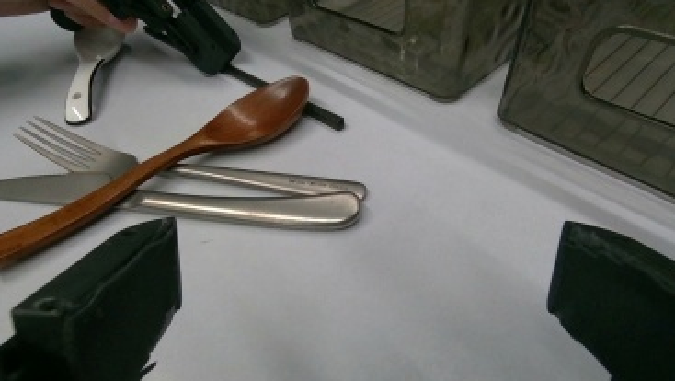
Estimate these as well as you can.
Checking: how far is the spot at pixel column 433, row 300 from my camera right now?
5.9 inches.

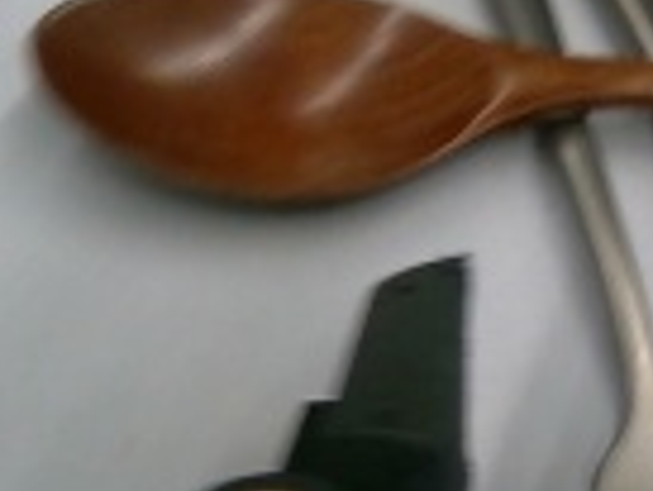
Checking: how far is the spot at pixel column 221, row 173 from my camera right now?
6.1 inches.

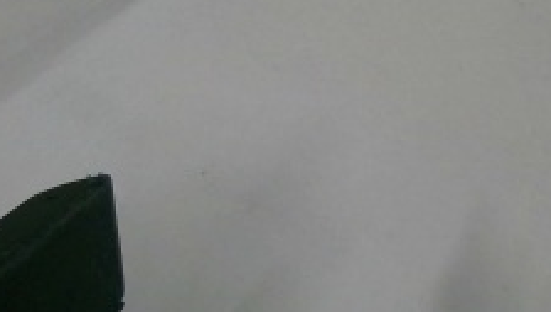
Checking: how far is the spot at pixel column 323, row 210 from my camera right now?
6.0 inches.

